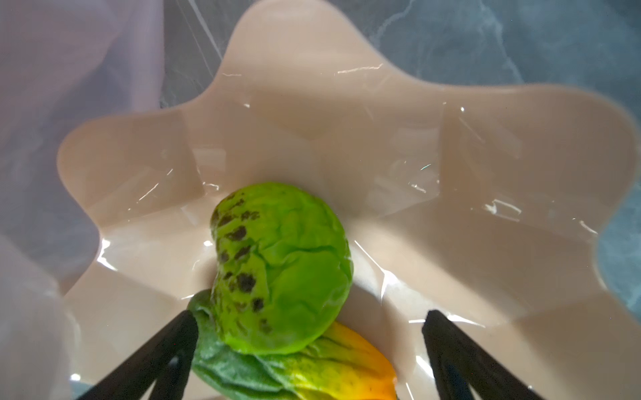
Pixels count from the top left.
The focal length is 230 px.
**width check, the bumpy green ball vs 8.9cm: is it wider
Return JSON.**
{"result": false}

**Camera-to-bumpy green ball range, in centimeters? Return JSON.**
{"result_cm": 8.4}

